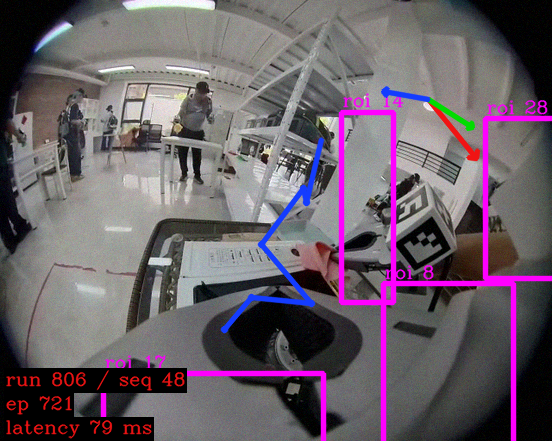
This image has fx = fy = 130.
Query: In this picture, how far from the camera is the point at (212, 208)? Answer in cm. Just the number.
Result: 164.5
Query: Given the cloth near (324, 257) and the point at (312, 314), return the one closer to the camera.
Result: point at (312, 314)
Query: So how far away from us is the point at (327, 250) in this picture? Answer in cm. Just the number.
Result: 23.0
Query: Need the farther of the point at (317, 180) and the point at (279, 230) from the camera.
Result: point at (317, 180)
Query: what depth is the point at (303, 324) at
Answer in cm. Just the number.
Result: 7.0
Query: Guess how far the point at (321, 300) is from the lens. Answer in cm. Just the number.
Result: 7.6
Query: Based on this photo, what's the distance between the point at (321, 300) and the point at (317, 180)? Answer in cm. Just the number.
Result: 463.1
